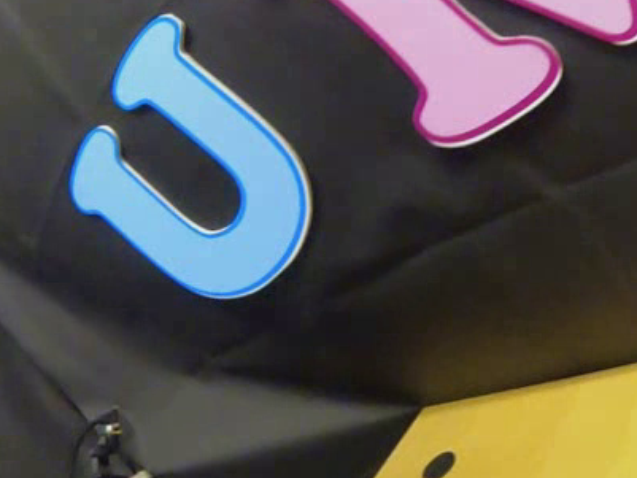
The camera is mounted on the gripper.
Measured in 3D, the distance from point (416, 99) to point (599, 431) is 15.4 inches.
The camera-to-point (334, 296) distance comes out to 21.7 inches.
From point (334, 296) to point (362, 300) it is 1.3 inches.
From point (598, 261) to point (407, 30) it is 10.2 inches.
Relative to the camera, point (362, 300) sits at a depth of 21.2 inches.
